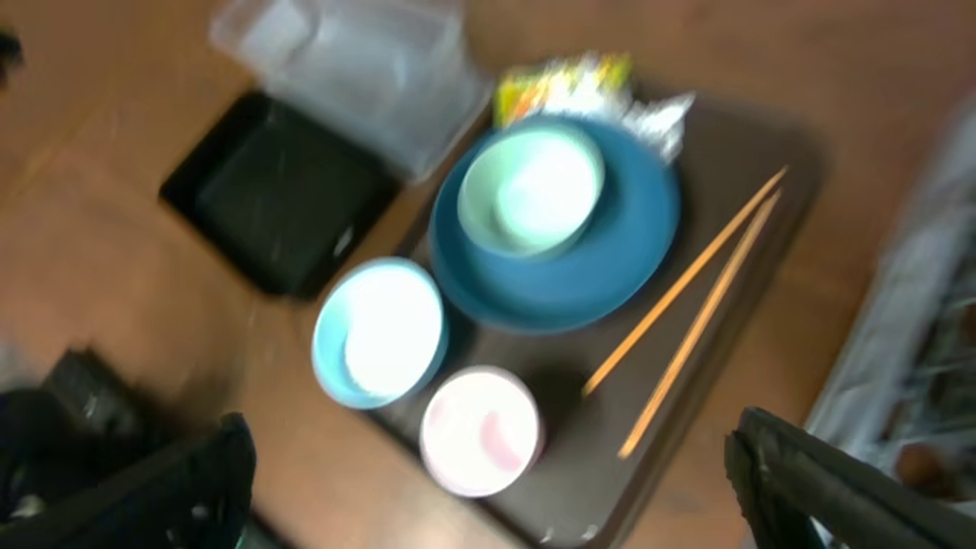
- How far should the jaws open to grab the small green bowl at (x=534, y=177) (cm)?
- Somewhere near 11 cm.
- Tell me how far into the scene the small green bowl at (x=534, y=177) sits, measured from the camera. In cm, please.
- I'd estimate 46 cm.
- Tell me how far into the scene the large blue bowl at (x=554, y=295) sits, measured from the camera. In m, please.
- I'd estimate 0.42 m.
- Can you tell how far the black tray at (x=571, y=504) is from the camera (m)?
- Somewhere near 0.37 m.
